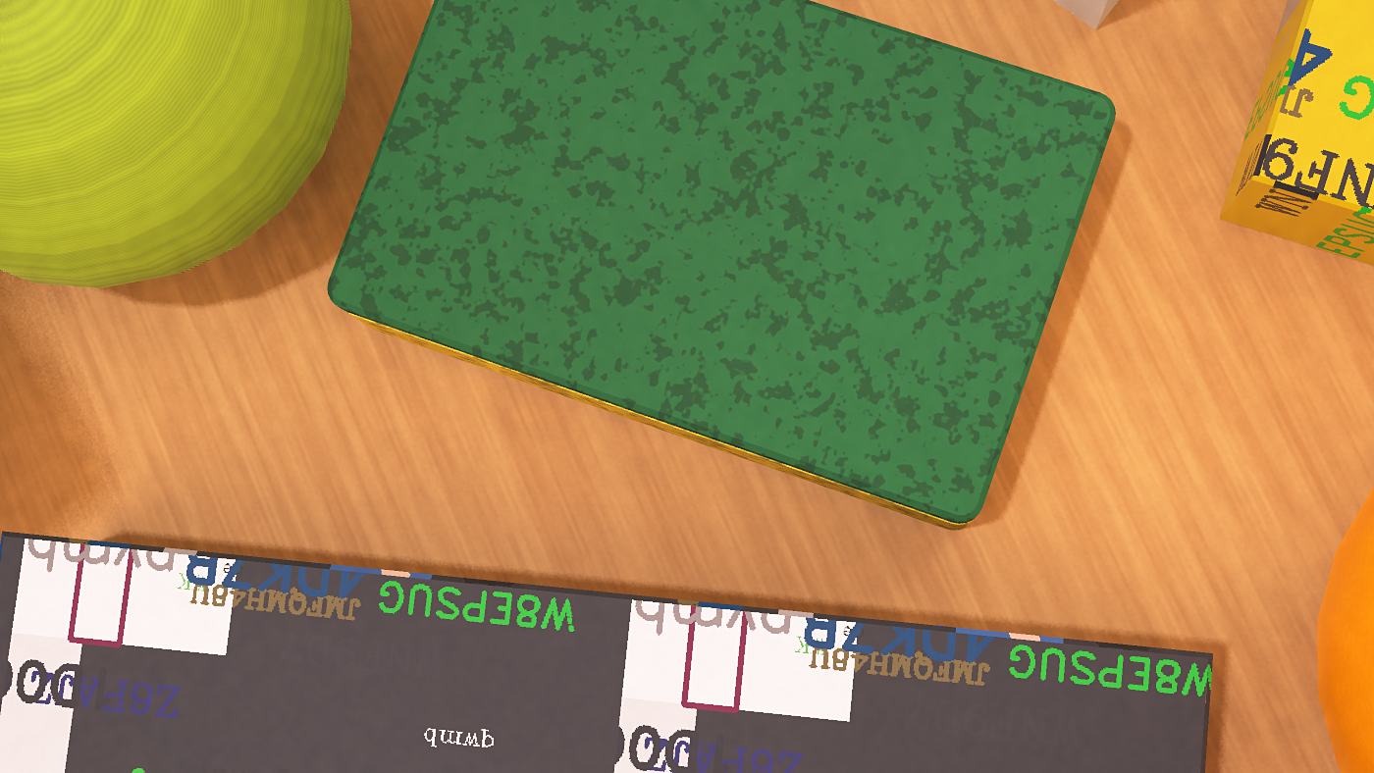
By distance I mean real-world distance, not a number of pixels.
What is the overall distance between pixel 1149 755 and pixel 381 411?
143 mm

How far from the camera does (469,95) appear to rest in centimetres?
32.6

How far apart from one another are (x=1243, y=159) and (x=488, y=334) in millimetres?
128

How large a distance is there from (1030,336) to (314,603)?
0.390 ft

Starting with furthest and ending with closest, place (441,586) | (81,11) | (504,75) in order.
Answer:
(504,75)
(441,586)
(81,11)

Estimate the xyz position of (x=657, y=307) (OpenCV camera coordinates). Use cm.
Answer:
(-0.5, -1.3, 31.9)

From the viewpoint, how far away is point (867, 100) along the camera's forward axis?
0.320 meters

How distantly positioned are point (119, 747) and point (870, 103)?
0.155m

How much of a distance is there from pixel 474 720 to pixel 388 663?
16 mm

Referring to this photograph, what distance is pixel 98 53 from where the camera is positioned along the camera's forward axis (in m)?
0.283

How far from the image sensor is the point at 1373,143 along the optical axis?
30.9cm

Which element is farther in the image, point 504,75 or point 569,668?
point 504,75

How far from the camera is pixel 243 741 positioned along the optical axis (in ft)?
0.995

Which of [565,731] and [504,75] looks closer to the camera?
[565,731]

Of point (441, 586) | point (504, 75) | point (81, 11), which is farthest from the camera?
point (504, 75)

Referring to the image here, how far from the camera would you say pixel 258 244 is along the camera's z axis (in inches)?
13.90

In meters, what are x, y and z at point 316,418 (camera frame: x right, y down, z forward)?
(-0.065, 0.006, 0.348)

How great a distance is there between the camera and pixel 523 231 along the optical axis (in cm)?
32.2

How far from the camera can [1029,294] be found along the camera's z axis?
314mm

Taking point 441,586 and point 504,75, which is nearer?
point 441,586

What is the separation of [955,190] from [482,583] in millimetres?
97

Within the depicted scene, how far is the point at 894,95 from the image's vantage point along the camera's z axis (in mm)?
320

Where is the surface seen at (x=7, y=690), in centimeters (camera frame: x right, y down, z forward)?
(-10.5, 4.7, 30.7)
